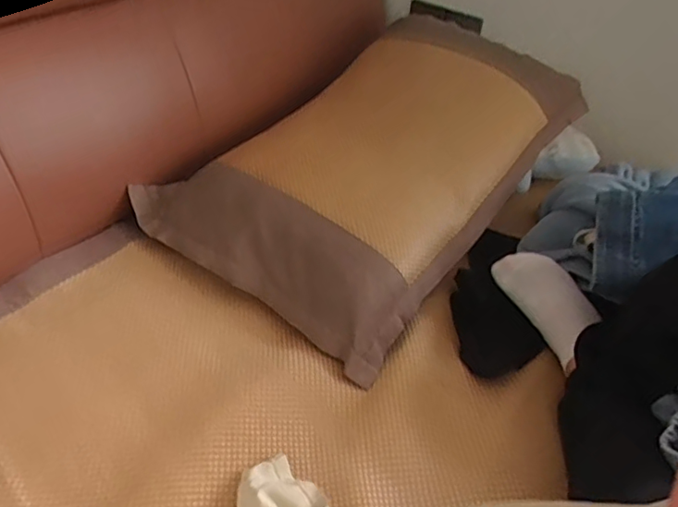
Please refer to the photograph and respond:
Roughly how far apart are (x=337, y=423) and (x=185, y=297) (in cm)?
26.3

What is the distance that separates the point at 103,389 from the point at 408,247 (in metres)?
0.414

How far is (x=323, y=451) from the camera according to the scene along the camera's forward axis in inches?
24.30

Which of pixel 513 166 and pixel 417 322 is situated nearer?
pixel 417 322

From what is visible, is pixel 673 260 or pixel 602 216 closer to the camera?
pixel 673 260

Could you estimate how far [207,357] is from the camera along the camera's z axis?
2.211 feet

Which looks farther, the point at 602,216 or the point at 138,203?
the point at 138,203

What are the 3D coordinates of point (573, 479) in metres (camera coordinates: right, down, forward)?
(0.253, 0.246, 0.613)

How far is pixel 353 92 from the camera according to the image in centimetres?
87.5

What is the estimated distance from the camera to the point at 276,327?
0.719m

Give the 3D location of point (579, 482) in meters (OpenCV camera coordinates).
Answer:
(0.259, 0.248, 0.611)

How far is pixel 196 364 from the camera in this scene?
66.6cm

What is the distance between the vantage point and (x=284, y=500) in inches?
21.52

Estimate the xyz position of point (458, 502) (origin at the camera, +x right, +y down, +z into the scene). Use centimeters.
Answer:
(12.4, 26.0, 58.7)

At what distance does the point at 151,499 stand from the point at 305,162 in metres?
0.471

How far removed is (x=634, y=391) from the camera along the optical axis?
0.595 m

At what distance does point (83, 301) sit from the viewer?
28.80 inches

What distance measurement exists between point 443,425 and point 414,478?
2.82 inches

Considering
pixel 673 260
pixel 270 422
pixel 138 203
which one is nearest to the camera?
pixel 673 260

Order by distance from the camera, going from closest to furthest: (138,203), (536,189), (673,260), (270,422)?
(673,260) < (270,422) < (138,203) < (536,189)

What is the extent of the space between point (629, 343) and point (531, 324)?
0.542 feet

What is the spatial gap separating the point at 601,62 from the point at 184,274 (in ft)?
2.303

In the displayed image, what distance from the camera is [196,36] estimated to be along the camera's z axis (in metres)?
1.053
